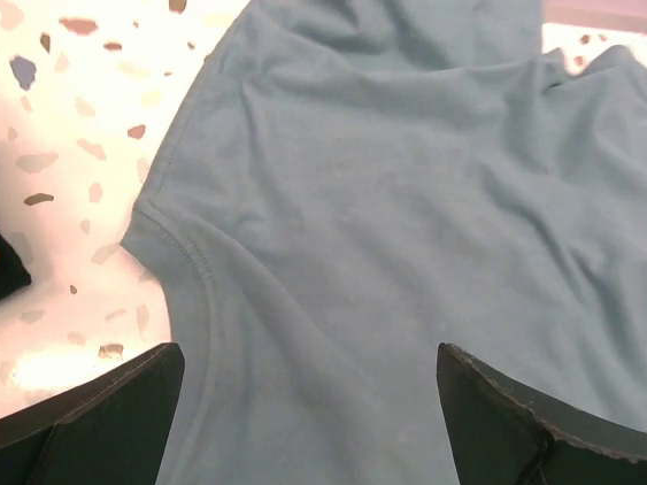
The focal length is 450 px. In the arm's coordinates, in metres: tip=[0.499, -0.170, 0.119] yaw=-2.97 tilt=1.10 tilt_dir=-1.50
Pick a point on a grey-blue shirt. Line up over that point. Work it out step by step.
Grey-blue shirt: pixel (417, 230)
Going straight down, the gripper lands at: (277, 369)
Offset right in the picture: about 0.087 m
Offset up in the picture: about 0.088 m
Picture right, in the arm's axes = (cos(yaw), sin(yaw)) = (cos(-2.97), sin(-2.97)) = (-0.985, -0.171)
Picture up, in the arm's axes = (-sin(yaw), cos(yaw)) = (0.171, -0.985)
Move = offset right * picture right + offset up * picture up = 0.087 * (-0.985, -0.171) + 0.088 * (0.171, -0.985) = (-0.071, -0.102) m
New position = tip + move = (0.499, -0.170) + (-0.071, -0.102) = (0.428, -0.272) m
Length of the move = sqrt((-0.071)^2 + (-0.102)^2) = 0.124 m
Already lined up (within 0.02 m)? 0.124 >= 0.02, so no
